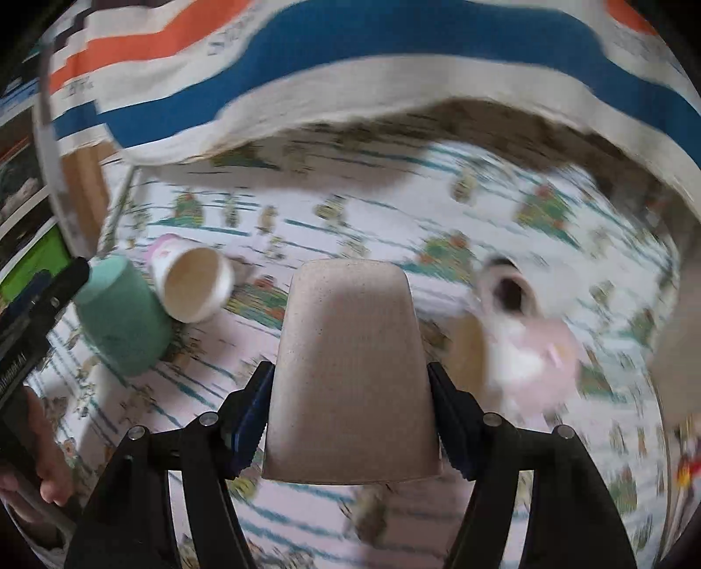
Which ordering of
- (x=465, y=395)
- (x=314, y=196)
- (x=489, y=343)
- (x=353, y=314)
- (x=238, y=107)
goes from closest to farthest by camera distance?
1. (x=465, y=395)
2. (x=353, y=314)
3. (x=489, y=343)
4. (x=238, y=107)
5. (x=314, y=196)

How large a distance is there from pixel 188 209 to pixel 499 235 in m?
0.446

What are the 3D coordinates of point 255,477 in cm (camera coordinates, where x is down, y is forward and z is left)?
(12.9, 15.1, 6.7)

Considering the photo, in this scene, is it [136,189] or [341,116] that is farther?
[136,189]

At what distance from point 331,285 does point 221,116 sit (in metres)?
0.211

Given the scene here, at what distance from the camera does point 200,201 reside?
35.0cm

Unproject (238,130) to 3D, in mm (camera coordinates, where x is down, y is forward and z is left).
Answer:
(-145, 189, 98)

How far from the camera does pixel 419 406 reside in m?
0.086

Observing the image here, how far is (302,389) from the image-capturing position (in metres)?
0.088

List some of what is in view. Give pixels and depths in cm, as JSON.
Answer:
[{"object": "beige speckled cup", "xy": [350, 373], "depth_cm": 9.2}]

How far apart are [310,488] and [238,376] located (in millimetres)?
112

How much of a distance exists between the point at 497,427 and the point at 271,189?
13.53 inches

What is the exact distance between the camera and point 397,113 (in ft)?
0.528

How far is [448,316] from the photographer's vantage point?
0.270 metres

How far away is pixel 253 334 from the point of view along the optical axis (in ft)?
0.796

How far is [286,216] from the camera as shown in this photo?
33.6 centimetres

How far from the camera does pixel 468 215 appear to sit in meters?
0.274

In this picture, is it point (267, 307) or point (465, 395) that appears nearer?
point (465, 395)
